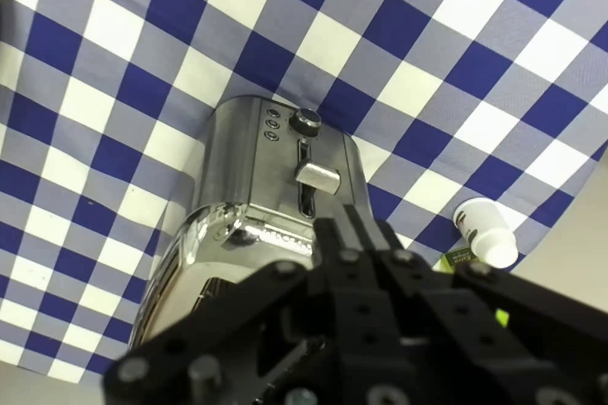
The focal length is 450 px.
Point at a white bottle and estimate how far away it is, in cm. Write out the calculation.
Pixel: (484, 229)
Endpoints: (466, 244), (508, 223)
Apparent span = √((508 - 466)² + (244 - 223)²) = 47 px
Real span ≈ 4.2 cm
Depth = focal length · real span / apparent span = 450 · 4.2 / 47 = 40.2 cm
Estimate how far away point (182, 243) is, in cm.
28.1
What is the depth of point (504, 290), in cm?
11.1
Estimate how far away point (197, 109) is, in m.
0.418
